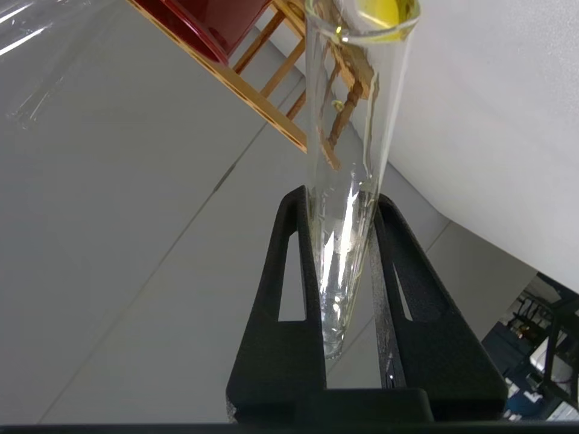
[request] The spot at <163, 110>: more than 8 inches from the lens or not?
[reply] yep
[request] What's the 3D distance the spot at <271, 86> to the spot at <281, 169>?
[reply] I get 9.9 inches.
[request] For the spot at <307, 363> and the spot at <150, 235>, whose distance to the camera is larger?
[reply] Looks like the spot at <150, 235>.
[request] What is the Euclidean distance between the spot at <163, 110> and the spot at <34, 301>?
[reply] 11.6 inches
[request] Estimate the camera's range to the spot at <34, 301>.
[reply] Estimated at 20.0 inches.
[request] Which is the far one, the spot at <271, 86> or the spot at <281, 169>?
[reply] The spot at <281, 169> is deeper.
